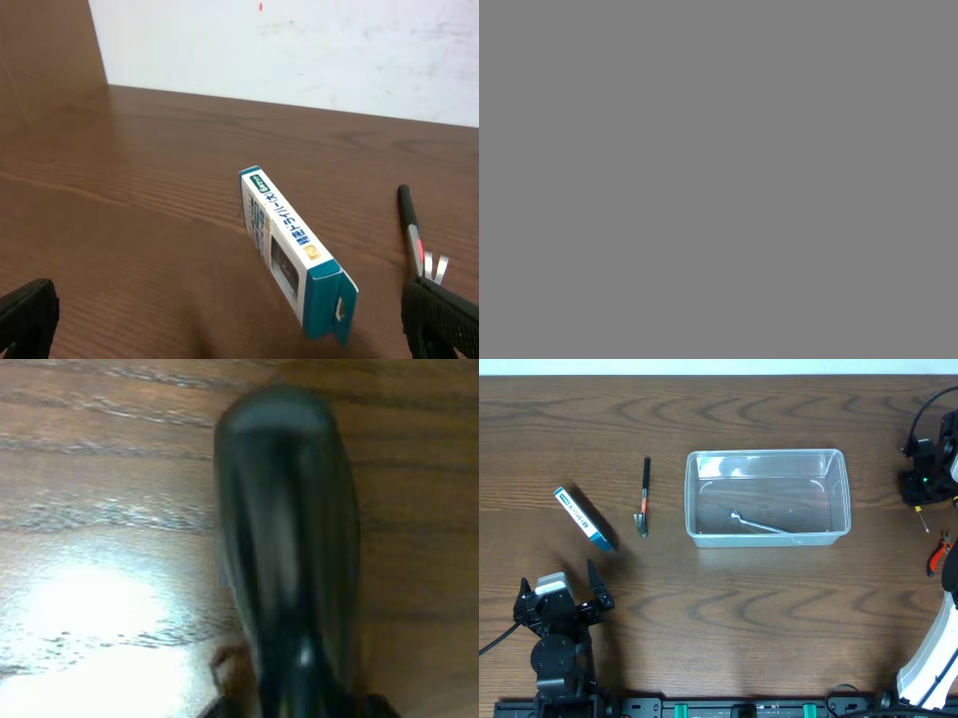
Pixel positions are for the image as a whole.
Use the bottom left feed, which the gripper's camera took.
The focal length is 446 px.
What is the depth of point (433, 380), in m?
0.079
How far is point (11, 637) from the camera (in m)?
0.091
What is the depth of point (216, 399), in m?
0.079
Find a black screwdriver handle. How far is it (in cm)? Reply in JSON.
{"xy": [288, 570], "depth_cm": 7.1}
